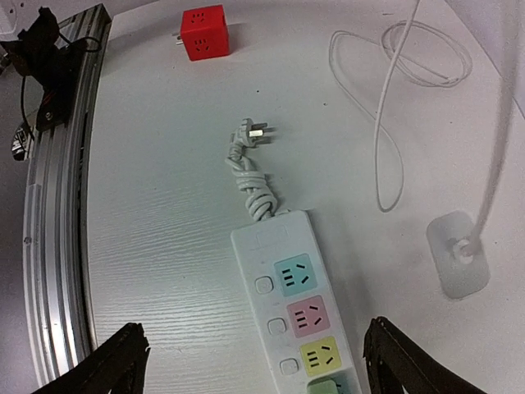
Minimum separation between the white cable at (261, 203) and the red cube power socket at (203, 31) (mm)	134
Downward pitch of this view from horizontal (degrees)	72
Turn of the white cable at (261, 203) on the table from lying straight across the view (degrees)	83
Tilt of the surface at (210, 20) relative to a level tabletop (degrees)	5
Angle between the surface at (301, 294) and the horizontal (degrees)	0
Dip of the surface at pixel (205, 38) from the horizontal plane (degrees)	86
